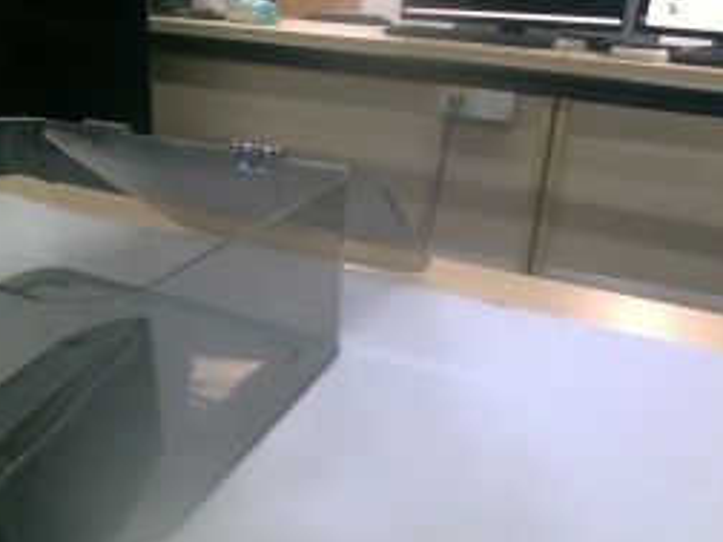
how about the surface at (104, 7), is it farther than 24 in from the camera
Yes.
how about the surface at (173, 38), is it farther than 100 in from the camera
No.
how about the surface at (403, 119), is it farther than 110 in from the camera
No.
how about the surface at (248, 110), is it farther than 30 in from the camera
Yes.
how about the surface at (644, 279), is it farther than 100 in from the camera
No.
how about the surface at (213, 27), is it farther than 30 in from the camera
Yes.
